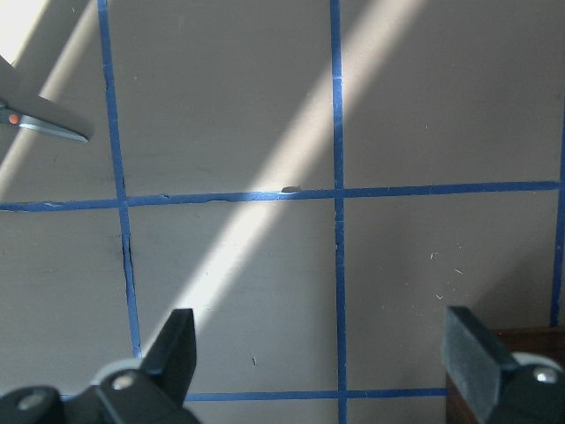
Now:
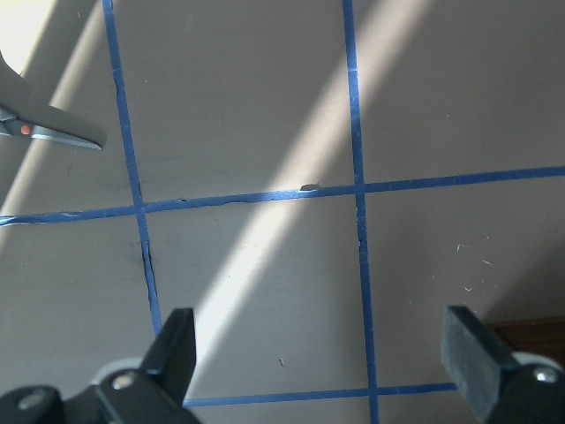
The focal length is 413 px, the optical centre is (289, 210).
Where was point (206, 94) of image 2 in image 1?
[193, 93]
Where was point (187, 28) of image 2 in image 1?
[178, 29]
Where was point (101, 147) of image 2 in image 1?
[88, 140]
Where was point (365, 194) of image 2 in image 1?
[344, 199]
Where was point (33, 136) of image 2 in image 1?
[21, 125]
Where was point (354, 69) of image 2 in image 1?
[338, 77]
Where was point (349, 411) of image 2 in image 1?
[319, 412]
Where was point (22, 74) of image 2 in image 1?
[13, 64]
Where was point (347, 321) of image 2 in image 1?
[321, 323]
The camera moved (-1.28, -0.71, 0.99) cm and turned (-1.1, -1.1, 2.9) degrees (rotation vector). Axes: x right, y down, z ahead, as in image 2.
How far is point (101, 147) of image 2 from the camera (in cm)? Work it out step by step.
Match in image 1: (88, 140)
Lens distortion: small
With the camera's turn undone = (88, 140) rotated by (1.1, 1.1, -2.9) degrees = (94, 143)
Parallax in x = 94 − 101 = -7 px, too small to triangulate
Depth by eye ≈ 43.0 cm
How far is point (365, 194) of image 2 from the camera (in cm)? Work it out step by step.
Match in image 1: (344, 199)
Lens distortion: small
With the camera's turn undone = (344, 199) rotated by (1.1, 1.1, -2.9) degrees = (351, 188)
Parallax in x = 351 − 365 = -14 px
Pixels from centre = 351 − 289 = 62 px
Depth = (focal length × move right − pixels from centre × move ahead) ÷ parallax = (413 × (-1.28) − 62 × 0.99) ÷ (-14) = (-528.64 − 61.38) ÷ (-14) = -590.02 ÷ (-14) = 42.1 cm
